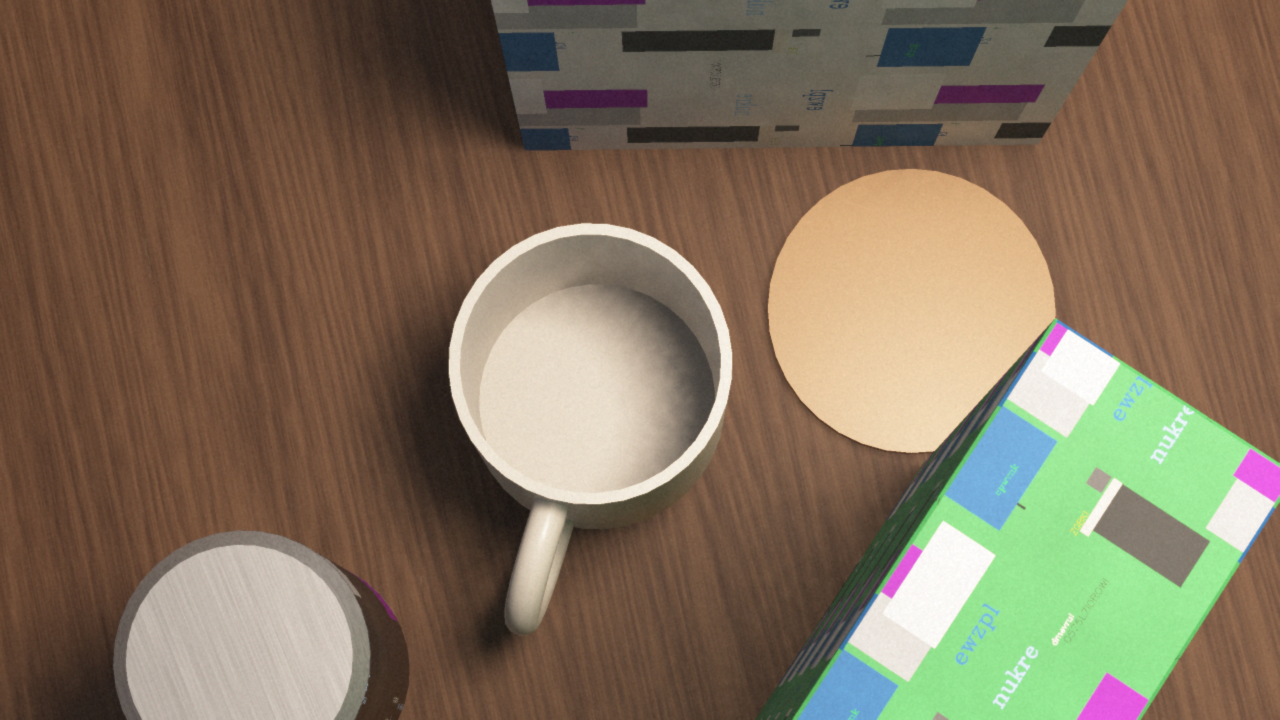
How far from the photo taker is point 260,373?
84.5 centimetres

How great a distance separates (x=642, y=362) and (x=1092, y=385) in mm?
299

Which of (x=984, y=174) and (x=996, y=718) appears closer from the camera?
(x=996, y=718)

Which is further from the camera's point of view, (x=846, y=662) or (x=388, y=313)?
(x=388, y=313)

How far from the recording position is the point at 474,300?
2.494 feet

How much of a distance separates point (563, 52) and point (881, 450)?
17.8 centimetres

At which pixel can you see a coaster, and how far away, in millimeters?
[905, 305], 842 millimeters

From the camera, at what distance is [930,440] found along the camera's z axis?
2.745 ft

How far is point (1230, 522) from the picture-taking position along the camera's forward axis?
1.808 feet

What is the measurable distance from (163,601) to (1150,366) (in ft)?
1.021

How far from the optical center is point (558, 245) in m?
0.773

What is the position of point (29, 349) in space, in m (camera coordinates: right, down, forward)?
(-0.185, -0.003, 0.847)

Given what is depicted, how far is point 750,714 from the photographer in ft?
2.722

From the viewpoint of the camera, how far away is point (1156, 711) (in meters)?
0.829

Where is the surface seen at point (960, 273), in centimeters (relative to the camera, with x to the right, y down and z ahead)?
(9.7, -2.6, 84.4)

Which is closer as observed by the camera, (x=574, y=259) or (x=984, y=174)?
(x=574, y=259)

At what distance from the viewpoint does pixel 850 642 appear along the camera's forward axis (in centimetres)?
54.8
